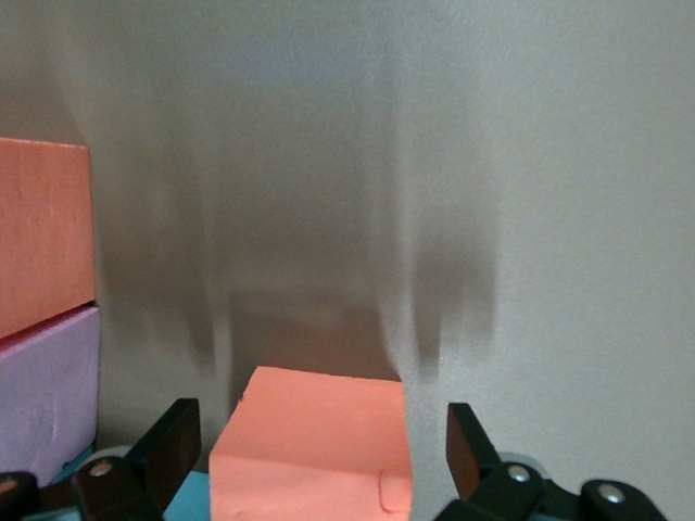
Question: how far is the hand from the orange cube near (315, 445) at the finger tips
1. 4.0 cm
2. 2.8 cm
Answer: 1

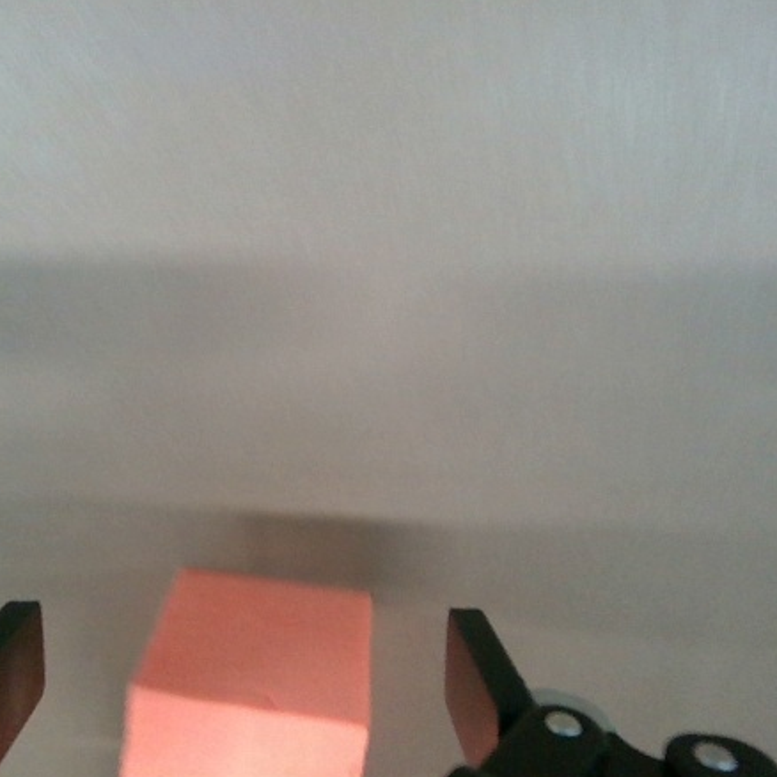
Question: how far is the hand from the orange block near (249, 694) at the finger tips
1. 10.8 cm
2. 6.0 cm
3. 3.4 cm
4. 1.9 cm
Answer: 4

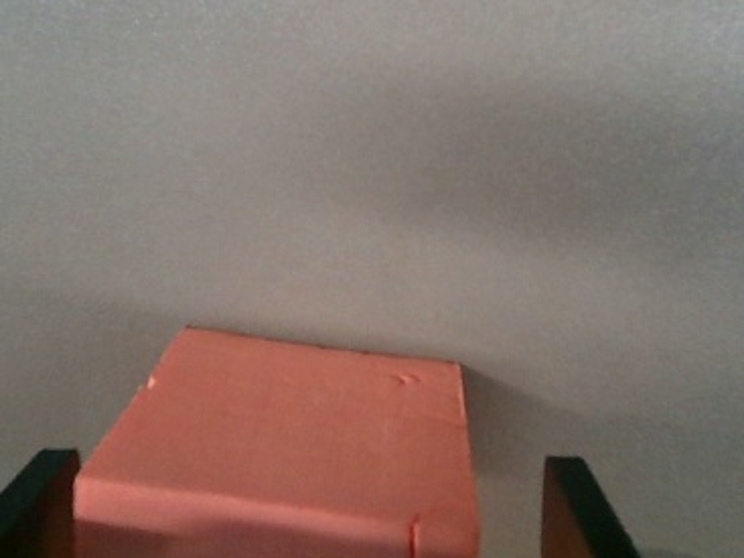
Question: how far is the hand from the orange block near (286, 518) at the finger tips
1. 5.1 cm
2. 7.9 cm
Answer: 1

